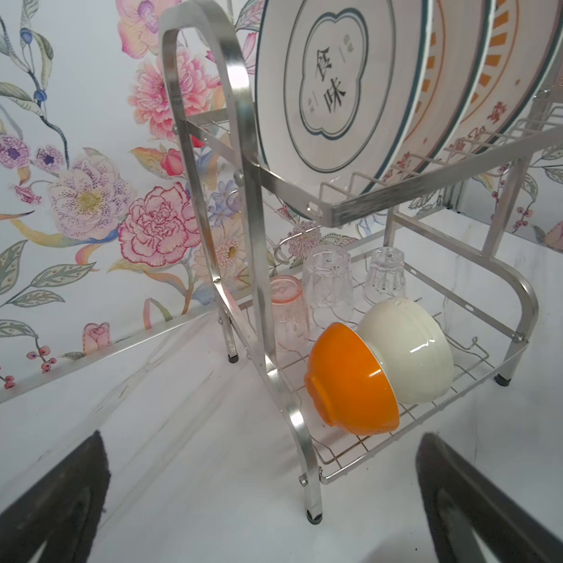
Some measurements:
Choose right or left: where is the orange bowl @ (353,385) relative to the gripper jaws in the photo?
1: left 2: right
2
Does 0.4 m of forward motion overshoot the orange bowl @ (353,385), in terms of where the gripper's fingertips end up?
1: Yes 2: No
1
Which direction on screen, down or up, brings the orange bowl @ (353,385) to the dish rack @ (377,204)?
1: up 2: down
1
The dish rack @ (377,204) stays put; to reach it, must the orange bowl @ (353,385) move farther from the camera or closer to it?
1: farther 2: closer
2
